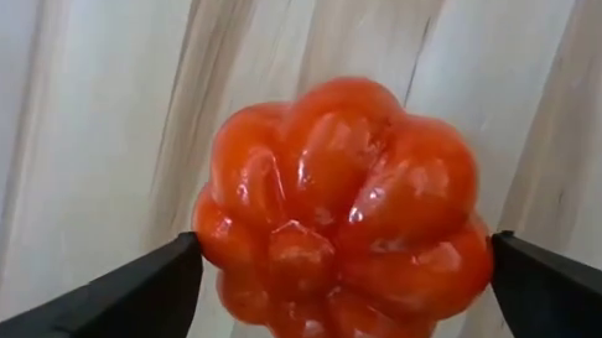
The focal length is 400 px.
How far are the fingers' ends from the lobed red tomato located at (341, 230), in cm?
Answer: 2.1 cm.
